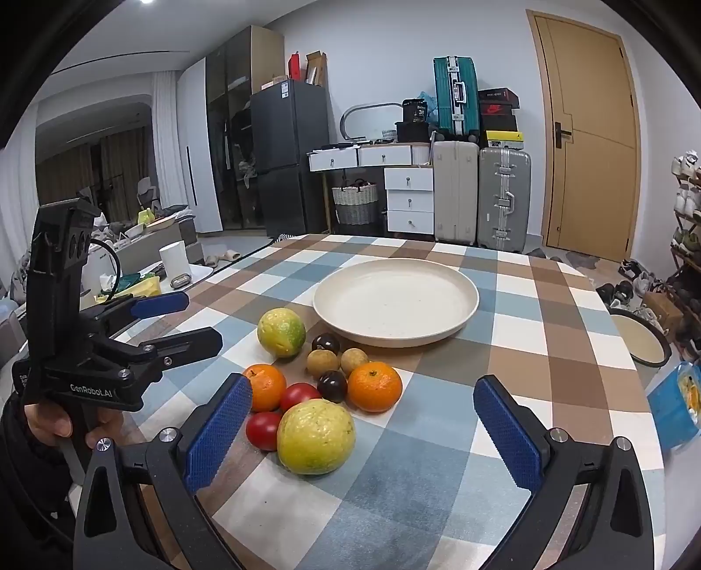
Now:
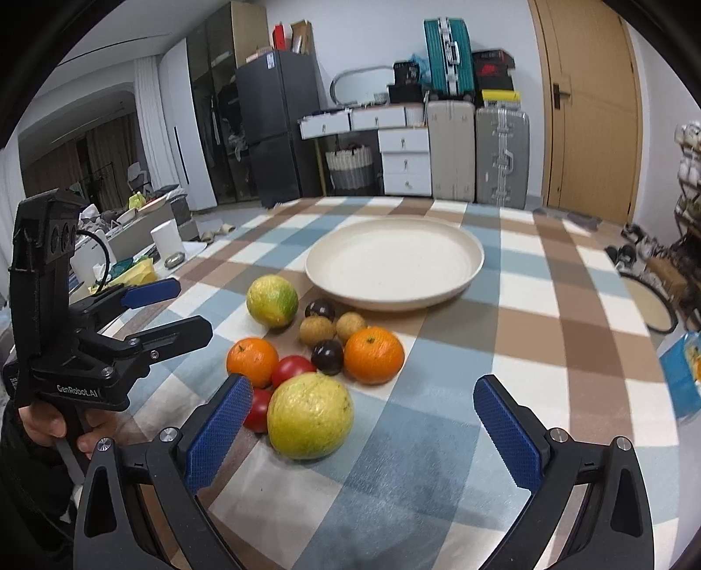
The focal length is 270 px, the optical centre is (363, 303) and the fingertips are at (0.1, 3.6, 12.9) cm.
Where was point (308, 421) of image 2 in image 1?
[316, 440]
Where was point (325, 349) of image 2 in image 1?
[330, 379]
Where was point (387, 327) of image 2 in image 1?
[387, 362]
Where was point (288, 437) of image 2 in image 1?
[296, 454]
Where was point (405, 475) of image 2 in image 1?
[399, 493]
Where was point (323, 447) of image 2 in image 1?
[327, 464]
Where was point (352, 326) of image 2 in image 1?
[356, 360]
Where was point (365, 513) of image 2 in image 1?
[361, 526]
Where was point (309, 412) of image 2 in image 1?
[317, 432]
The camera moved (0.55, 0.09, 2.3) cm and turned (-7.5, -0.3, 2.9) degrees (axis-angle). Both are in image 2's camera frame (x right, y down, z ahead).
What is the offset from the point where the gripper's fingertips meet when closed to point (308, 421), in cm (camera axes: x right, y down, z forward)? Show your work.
Match in image 1: (316, 440)
Lens distortion: too large to triangulate
Depth by eye ≈ 13.1 cm
Right of the camera ≈ -2.9 cm
Down from the camera ≈ 6.3 cm
From the fingertips = (right, down, depth) − fingertips = (-2.9, 6.3, 13.1) − (0.1, 3.6, 12.9) = (-3.0, 2.7, 0.2) cm
Between the fingers? no
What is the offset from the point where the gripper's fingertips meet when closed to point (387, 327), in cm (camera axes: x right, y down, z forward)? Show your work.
Match in image 1: (387, 362)
Lens distortion: small
Corrected for the turn = (387, 362) rotated by (7.5, 0.3, -2.9) degrees = (390, 325)
Disparity in x = 390 − 387 = 3 px, too small to triangulate
Depth by eye ≈ 24.6 cm
Right of the camera = (x − centre x) × depth ÷ focal length = (387 − 363) × 24.6 ÷ 270 = 2.2 cm
Down from the camera = (y − centre y) × depth ÷ focal length = (327 − 303) × 24.6 ÷ 270 = 2.2 cm
From the fingertips = (right, down, depth) − fingertips = (2.2, 2.2, 24.6) − (0.1, 3.6, 12.9) = (2.1, -1.4, 11.7) cm
Between the fingers? no
